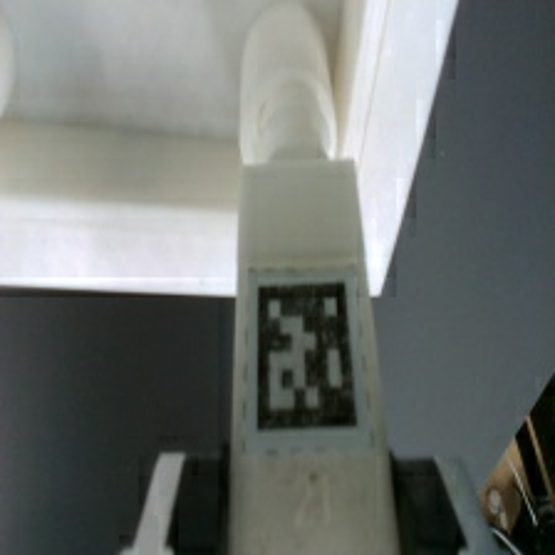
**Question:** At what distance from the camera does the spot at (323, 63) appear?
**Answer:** It's 12.9cm away.

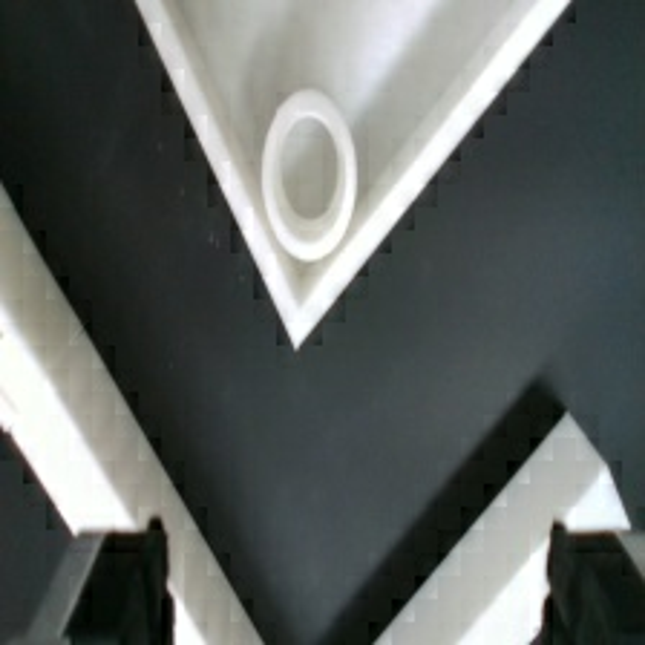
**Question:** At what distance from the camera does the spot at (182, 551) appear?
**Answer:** It's 18.2cm away.

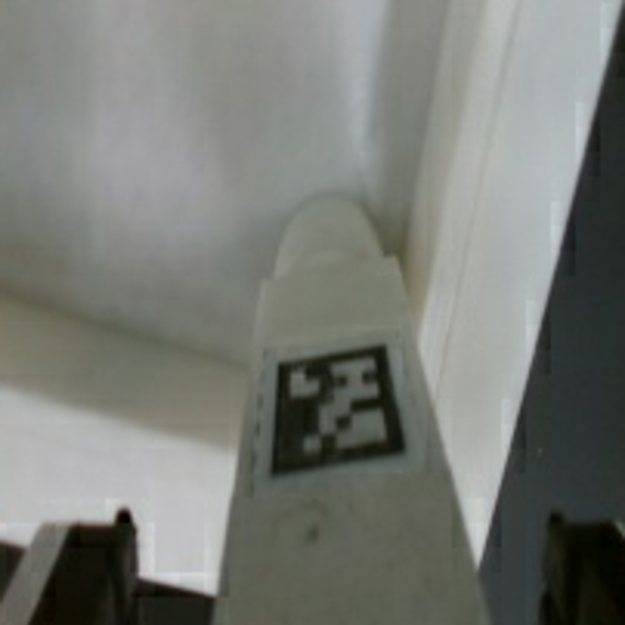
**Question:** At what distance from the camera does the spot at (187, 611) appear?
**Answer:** It's 17.3cm away.

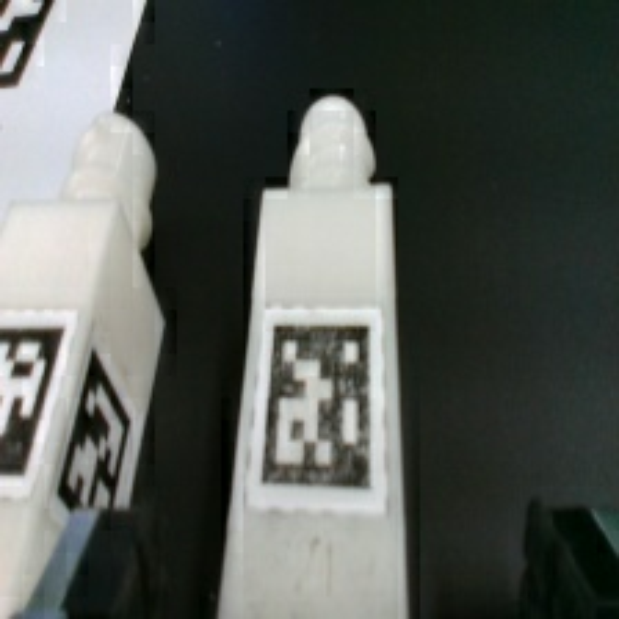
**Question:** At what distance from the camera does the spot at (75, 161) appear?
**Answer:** It's 11.8cm away.

